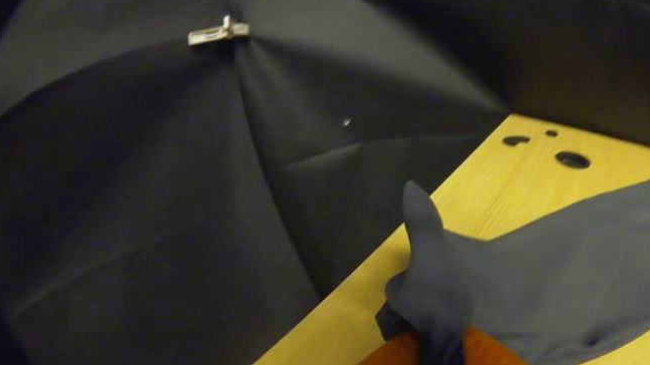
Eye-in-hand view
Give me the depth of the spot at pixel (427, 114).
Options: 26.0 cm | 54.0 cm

54.0 cm

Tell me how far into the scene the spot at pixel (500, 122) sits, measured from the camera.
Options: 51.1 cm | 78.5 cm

51.1 cm

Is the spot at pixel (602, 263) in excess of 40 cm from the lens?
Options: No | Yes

No

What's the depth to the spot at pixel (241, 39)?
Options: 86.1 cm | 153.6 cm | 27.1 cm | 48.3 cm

48.3 cm

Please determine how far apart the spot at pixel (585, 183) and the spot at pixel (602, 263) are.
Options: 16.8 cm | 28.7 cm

16.8 cm

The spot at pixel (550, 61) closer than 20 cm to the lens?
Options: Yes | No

No

